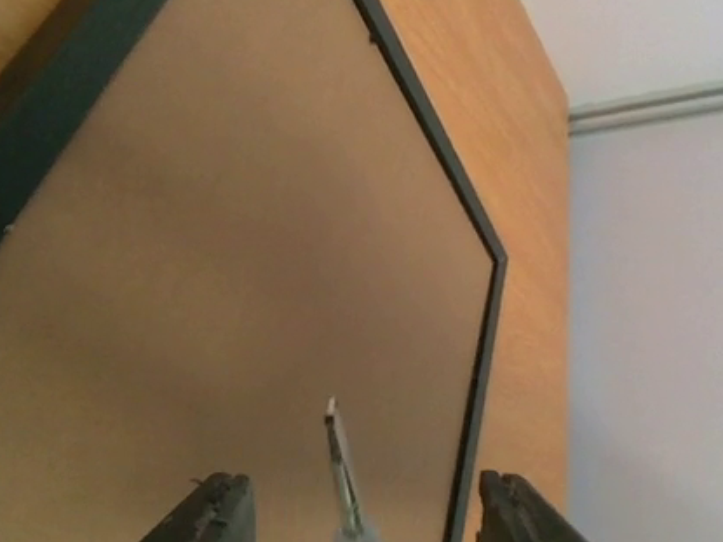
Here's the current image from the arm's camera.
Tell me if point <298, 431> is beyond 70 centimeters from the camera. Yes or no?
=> no
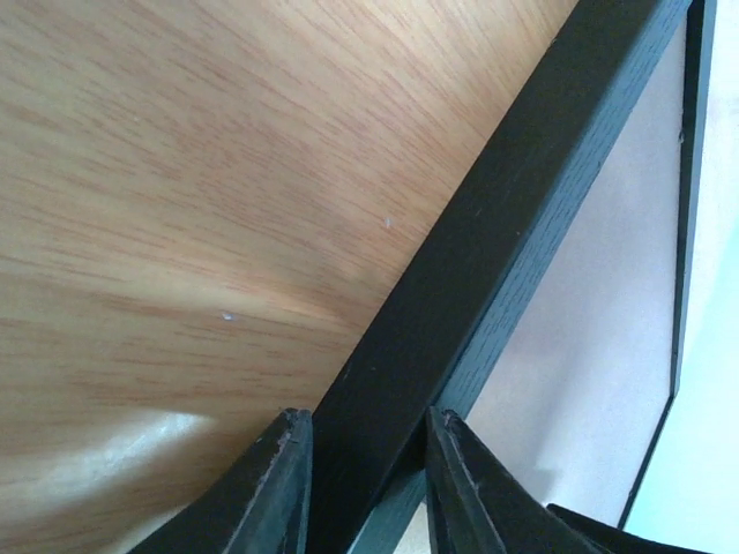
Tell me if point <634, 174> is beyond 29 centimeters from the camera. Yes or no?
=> no
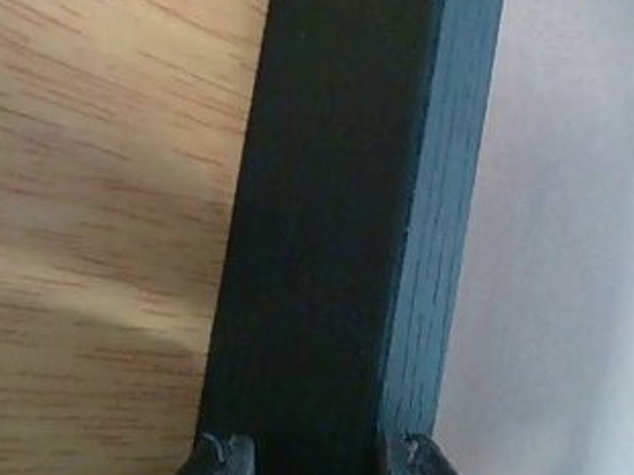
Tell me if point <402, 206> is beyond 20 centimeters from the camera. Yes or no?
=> no
